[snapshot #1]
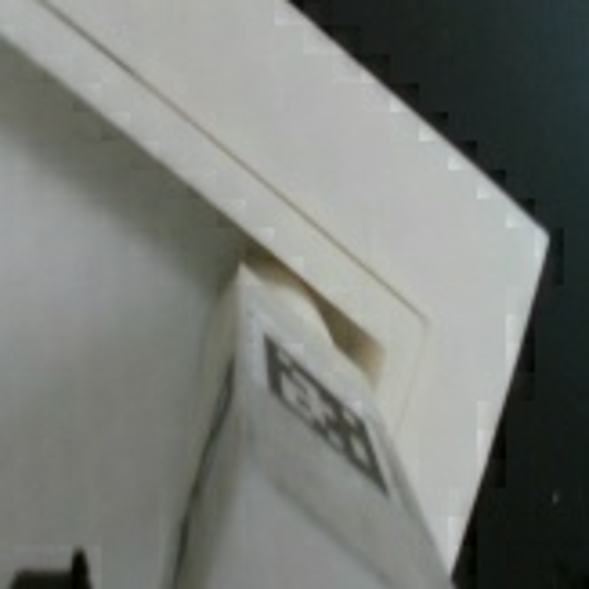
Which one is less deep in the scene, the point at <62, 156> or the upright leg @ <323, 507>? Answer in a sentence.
Of the upright leg @ <323, 507> and the point at <62, 156>, the one nearer the lens is the upright leg @ <323, 507>.
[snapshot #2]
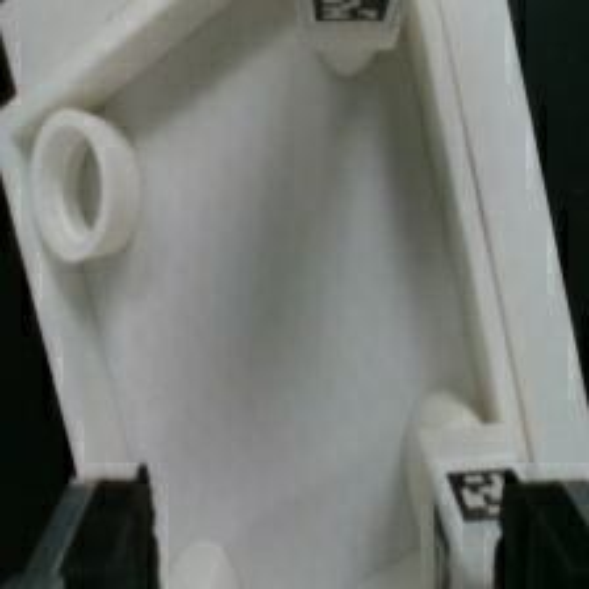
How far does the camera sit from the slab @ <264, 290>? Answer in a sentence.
The slab @ <264, 290> lies at roughly 7.1 inches from the camera.
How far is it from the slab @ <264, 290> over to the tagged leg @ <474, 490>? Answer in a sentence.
The 3D distance between the slab @ <264, 290> and the tagged leg @ <474, 490> comes to 3.7 inches.
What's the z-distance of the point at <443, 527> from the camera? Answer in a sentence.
Along the camera's viewing axis, the point at <443, 527> is 4.8 inches out.
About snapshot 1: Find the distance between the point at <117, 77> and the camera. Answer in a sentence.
From the lens, the point at <117, 77> is about 4.4 inches away.
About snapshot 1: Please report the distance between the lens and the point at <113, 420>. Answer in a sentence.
Along the camera's viewing axis, the point at <113, 420> is 5.8 inches out.
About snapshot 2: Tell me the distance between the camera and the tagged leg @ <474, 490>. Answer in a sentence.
The estimated depth of the tagged leg @ <474, 490> from the camera is 4.9 inches.
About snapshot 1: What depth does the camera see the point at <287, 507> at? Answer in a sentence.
The photo places the point at <287, 507> at a depth of 2.5 inches.
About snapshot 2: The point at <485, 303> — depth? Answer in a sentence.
From where the picture was taken, the point at <485, 303> is about 5.8 inches away.
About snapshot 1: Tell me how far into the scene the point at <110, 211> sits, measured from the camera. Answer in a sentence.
The distance from the camera to the point at <110, 211> is 5.6 inches.
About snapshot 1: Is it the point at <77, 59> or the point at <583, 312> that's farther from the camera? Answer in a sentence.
Between the point at <77, 59> and the point at <583, 312>, the object deeper in the scene is the point at <583, 312>.
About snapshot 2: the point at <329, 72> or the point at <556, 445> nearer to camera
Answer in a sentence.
Of the two, the point at <329, 72> and the point at <556, 445>, the one nearest the camera is the point at <556, 445>.
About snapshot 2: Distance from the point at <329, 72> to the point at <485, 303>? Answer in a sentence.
The Euclidean distance from the point at <485, 303> to the point at <329, 72> measures 3.1 inches.
